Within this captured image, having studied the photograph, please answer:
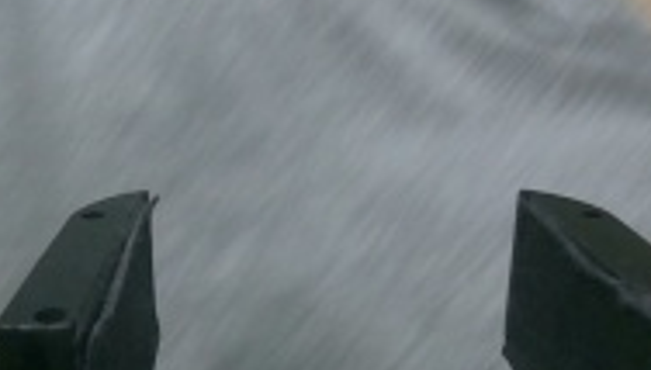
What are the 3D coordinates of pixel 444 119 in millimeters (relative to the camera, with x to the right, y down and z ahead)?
(30, -17, 192)

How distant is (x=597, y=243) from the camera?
87 millimetres

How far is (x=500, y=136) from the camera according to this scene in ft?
0.630

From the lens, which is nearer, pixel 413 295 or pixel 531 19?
pixel 413 295

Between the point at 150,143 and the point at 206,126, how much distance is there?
0.046ft

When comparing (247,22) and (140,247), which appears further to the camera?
(247,22)

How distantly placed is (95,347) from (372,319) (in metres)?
0.095

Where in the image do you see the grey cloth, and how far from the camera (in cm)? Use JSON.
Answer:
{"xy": [320, 39], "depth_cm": 20.1}

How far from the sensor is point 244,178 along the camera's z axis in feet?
0.572

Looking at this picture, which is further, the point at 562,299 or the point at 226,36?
the point at 226,36

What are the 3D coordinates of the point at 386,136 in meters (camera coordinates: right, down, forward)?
(0.014, -0.012, 0.187)

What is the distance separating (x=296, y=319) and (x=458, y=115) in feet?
0.232

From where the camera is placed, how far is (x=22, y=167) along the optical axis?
0.548 feet

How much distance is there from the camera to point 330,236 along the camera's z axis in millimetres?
169

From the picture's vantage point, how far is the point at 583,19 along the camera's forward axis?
0.722 feet

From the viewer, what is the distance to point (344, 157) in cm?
18.2

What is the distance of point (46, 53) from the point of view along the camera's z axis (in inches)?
7.31
